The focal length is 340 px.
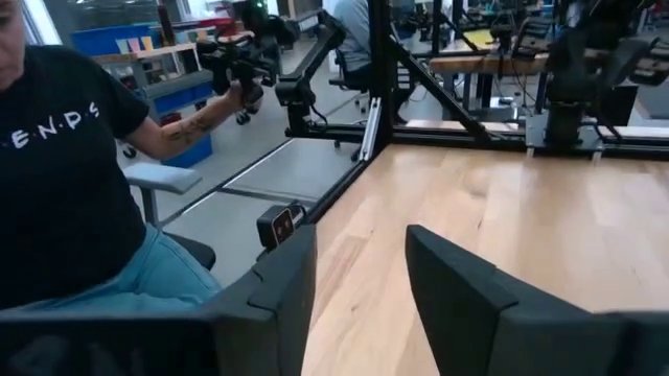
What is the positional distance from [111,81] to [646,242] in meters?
0.92

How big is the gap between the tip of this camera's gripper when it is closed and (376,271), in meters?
0.33

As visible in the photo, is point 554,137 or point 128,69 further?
point 128,69

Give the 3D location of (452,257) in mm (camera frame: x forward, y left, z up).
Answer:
(82, -29, -17)

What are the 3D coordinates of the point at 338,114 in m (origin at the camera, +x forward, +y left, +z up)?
(4.027, -0.074, 0.876)

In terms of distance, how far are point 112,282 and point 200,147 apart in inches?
110.73

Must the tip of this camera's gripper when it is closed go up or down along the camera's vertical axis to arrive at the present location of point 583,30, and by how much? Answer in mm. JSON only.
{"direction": "up", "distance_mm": 219}

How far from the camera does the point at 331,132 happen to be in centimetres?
88.5

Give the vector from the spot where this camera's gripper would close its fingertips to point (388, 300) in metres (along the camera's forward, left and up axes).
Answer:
(0.269, -0.052, -0.107)

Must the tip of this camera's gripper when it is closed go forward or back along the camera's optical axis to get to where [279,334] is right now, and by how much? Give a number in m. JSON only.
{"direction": "back", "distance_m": 0.051}

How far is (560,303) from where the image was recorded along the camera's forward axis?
2.43 inches

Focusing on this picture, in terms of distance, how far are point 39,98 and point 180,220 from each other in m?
1.85

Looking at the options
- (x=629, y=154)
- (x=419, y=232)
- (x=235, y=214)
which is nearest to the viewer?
(x=419, y=232)

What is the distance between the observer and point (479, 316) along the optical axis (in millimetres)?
67

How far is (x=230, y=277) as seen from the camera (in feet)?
5.62

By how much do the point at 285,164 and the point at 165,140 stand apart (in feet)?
7.22

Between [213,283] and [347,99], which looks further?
[347,99]

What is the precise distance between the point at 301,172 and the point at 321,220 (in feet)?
7.46

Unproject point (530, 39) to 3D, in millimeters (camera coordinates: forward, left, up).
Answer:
(457, -270, 203)

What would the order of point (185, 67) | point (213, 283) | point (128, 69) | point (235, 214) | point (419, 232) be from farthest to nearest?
point (185, 67), point (128, 69), point (235, 214), point (213, 283), point (419, 232)

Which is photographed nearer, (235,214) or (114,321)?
(114,321)

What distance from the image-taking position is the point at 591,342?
0.04 metres

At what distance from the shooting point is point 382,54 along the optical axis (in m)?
0.73

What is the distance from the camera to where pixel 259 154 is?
3305 millimetres

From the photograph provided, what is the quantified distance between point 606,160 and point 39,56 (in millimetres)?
1016

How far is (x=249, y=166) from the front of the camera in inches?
118.42

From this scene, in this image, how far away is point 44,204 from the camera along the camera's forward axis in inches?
21.77
